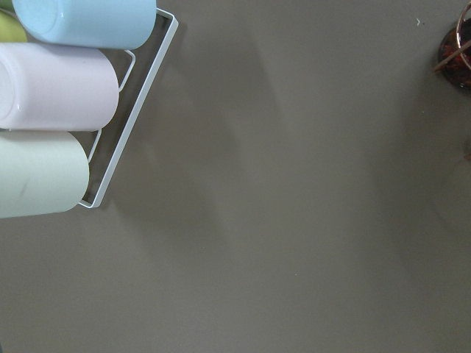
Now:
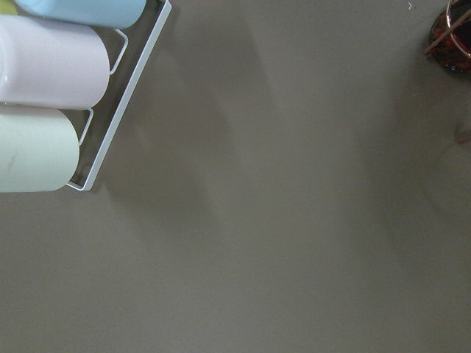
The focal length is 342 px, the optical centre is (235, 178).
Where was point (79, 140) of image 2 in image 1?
[88, 158]
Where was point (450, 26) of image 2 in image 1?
[461, 46]
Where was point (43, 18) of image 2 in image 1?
[54, 44]
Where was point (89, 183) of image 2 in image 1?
[98, 200]
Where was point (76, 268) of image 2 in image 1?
[85, 285]
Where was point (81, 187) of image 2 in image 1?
[90, 205]
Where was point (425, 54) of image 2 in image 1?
[433, 71]
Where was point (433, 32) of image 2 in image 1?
[442, 49]
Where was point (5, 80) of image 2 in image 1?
[17, 108]
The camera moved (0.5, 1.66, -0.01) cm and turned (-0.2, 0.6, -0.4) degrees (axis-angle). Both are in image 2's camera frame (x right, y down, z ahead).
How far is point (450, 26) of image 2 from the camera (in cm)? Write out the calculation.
Same point in image 1: (461, 46)
Lens distortion: small
Without the rotation = (461, 46) rotated by (0.2, -0.6, 0.4) degrees = (457, 47)
Shift in y = 47 − 26 = 21 px
Pixels from centre = 47 − 178 = -131 px
Depth = (focal length × move down − pixels from centre × move ahead) ÷ shift = (342 × 1.66 − (-131) × (-0.01)) ÷ 21 = (567.72 − 1.31) ÷ 21 = 566.41 ÷ 21 = 27.0 cm
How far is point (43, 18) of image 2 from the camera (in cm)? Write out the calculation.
Same point in image 1: (54, 44)
Lens distortion: small
Without the rotation = (54, 44) rotated by (0.2, -0.6, 0.4) degrees = (50, 41)
Shift in y = 41 − 18 = 23 px
Pixels from centre = 41 − 178 = -137 px
Depth = (focal length × move down − pixels from centre × move ahead) ÷ shift = (342 × 1.66 − (-137) × (-0.01)) ÷ 23 = (567.72 − 1.37) ÷ 23 = 566.35 ÷ 23 = 24.6 cm
